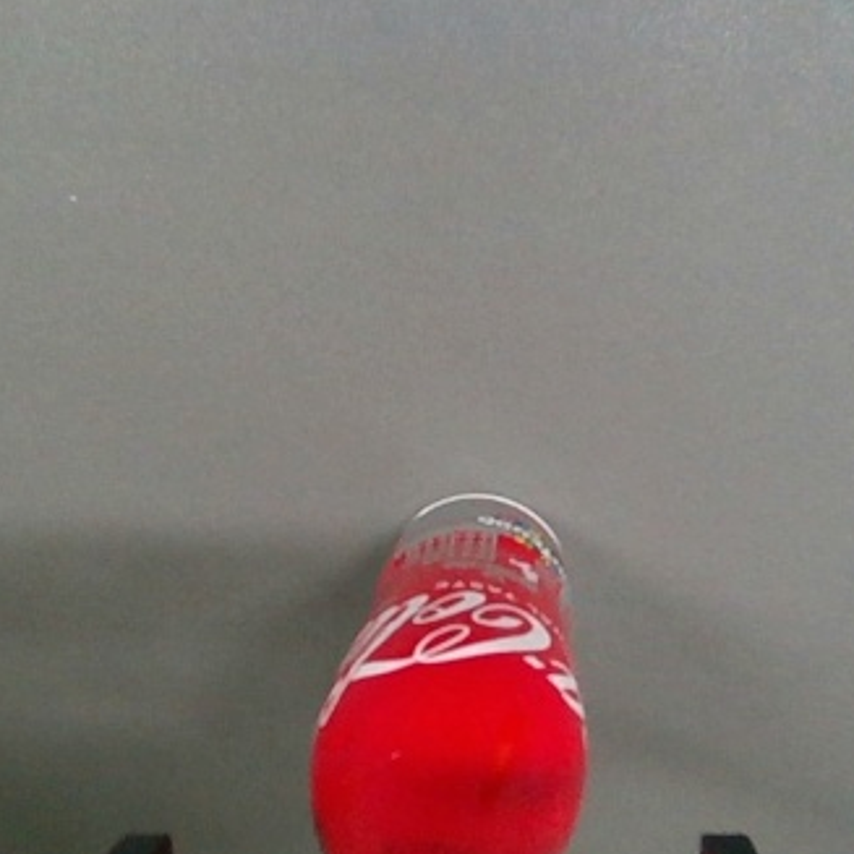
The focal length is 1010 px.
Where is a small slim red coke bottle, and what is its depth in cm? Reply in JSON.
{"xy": [450, 750], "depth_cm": 15.9}
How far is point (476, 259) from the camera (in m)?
0.269
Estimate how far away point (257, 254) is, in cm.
26.9
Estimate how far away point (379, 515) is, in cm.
28.8
